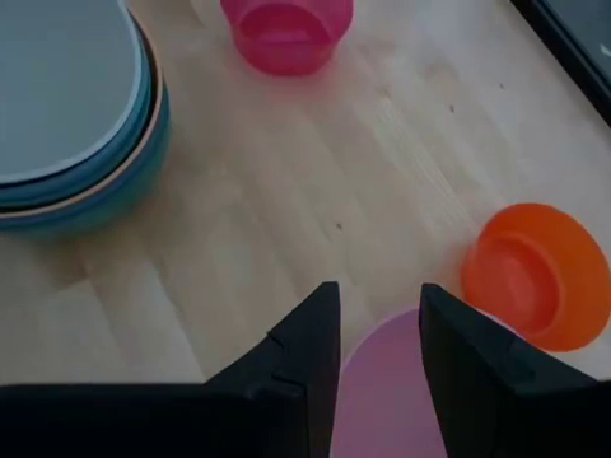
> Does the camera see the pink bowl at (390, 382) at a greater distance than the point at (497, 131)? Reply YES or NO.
NO
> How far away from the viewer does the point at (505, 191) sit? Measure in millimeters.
~379 mm
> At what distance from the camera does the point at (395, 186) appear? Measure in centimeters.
~36.7 cm
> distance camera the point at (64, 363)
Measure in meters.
~0.292 m
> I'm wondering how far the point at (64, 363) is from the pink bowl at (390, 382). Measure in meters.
~0.226 m
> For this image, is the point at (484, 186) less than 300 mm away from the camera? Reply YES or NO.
NO
